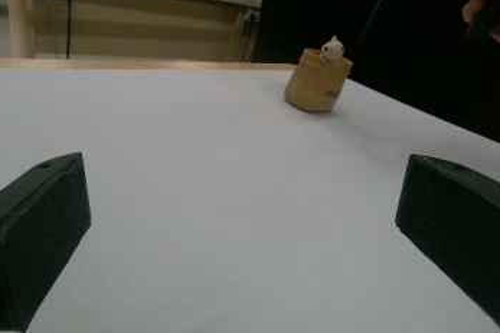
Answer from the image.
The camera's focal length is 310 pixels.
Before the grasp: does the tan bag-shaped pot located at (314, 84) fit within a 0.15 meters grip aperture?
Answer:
yes
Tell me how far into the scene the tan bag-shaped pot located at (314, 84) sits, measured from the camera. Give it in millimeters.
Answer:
~442 millimeters
